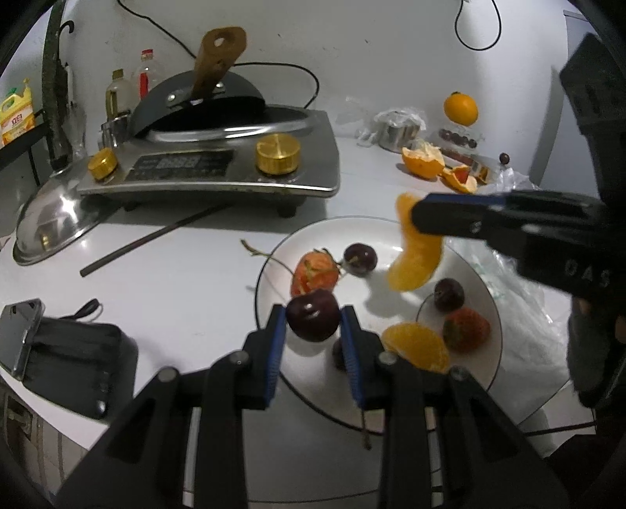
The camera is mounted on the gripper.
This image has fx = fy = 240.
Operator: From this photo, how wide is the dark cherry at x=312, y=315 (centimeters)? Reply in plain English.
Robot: The width of the dark cherry at x=312, y=315 is 2.6 cm.
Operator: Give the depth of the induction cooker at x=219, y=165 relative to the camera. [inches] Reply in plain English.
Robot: From the lens, the induction cooker at x=219, y=165 is about 8.1 in away.
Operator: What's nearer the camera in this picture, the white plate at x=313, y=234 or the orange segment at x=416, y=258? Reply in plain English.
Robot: In the depth comparison of the white plate at x=313, y=234 and the orange segment at x=416, y=258, the closer one is the orange segment.
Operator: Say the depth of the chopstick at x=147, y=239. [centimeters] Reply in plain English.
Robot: The distance between the lens and the chopstick at x=147, y=239 is 21.7 cm.
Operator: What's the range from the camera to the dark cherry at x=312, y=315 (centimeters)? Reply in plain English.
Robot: The distance from the camera to the dark cherry at x=312, y=315 is 11.0 cm.
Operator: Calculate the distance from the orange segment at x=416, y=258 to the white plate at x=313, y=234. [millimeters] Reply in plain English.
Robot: In the real scene, the orange segment at x=416, y=258 and the white plate at x=313, y=234 are separated by 92 mm, point to point.
